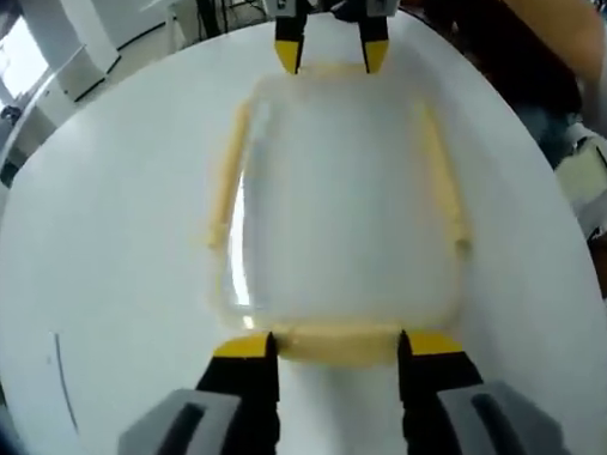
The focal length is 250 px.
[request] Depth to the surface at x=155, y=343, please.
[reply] Looks like 15.6 centimeters.
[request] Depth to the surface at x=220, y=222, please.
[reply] Looks like 18.4 centimeters.
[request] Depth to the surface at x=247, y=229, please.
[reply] Looks like 17.9 centimeters.
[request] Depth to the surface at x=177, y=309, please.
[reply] Looks like 16.4 centimeters.
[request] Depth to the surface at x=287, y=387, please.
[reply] Looks like 13.5 centimeters.
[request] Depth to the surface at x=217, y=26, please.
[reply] Looks like 48.3 centimeters.
